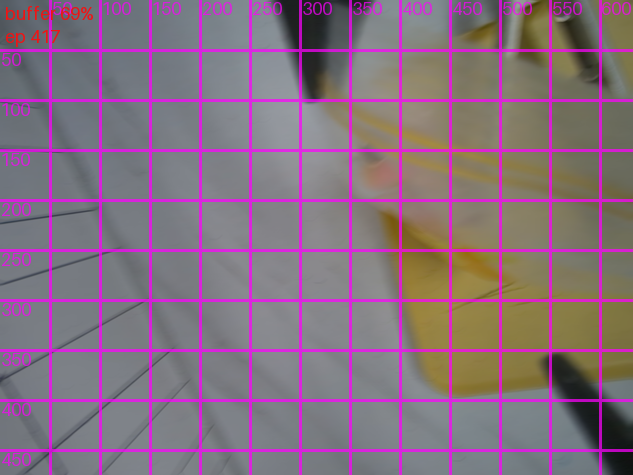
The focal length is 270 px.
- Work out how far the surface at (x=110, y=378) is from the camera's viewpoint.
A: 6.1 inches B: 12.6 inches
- B
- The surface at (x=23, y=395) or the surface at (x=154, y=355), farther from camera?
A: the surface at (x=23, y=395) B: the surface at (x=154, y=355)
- B
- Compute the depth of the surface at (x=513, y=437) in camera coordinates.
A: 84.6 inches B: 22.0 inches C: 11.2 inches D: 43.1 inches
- C
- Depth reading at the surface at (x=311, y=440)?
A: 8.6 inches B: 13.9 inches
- B
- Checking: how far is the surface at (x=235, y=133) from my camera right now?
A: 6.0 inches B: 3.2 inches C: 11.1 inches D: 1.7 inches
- C
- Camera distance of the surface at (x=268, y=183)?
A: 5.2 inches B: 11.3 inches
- B
